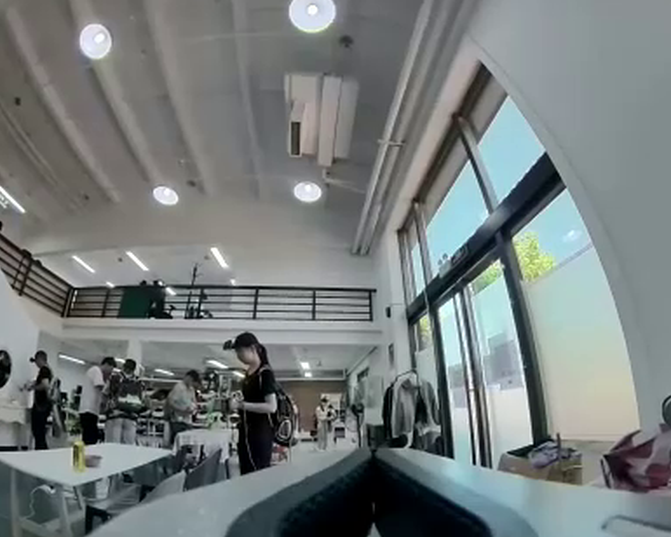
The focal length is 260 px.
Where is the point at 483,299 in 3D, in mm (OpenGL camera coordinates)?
(1514, -272, -2428)

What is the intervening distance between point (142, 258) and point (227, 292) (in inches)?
85.39

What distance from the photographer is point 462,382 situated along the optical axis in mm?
2588

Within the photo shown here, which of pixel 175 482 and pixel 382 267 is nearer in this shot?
pixel 175 482

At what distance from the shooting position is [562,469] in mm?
763

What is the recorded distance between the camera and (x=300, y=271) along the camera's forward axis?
5557mm

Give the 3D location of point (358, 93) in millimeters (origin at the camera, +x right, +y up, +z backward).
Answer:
(273, 2577, -3622)

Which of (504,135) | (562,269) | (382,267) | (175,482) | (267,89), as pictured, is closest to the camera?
(175,482)

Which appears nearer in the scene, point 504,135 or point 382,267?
point 504,135

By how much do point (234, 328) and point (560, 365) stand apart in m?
5.019

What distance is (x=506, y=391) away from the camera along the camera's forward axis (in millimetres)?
1864

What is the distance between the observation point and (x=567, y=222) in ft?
4.803

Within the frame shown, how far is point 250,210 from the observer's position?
5746 millimetres

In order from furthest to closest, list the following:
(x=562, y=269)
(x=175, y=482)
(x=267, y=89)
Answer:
1. (x=267, y=89)
2. (x=562, y=269)
3. (x=175, y=482)

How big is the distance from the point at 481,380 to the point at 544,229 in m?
1.590

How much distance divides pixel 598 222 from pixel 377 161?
3624 millimetres

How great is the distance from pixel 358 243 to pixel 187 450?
15.792 ft

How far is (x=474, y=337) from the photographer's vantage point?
8.119 ft

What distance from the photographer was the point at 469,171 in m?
2.884

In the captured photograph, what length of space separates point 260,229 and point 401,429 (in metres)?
4.713

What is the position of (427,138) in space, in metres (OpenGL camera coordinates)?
(1.238, 1.865, -3.480)

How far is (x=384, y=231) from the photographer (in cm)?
518.7
